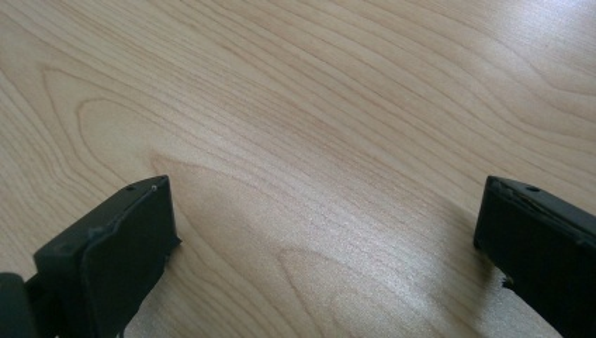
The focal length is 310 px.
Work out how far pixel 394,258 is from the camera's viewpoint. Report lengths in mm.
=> 94mm
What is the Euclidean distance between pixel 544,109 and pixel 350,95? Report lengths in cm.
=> 8cm
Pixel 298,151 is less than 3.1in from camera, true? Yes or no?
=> No
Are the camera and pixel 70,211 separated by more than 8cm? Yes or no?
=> Yes
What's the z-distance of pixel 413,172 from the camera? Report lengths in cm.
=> 11cm
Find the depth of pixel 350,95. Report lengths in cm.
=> 12cm
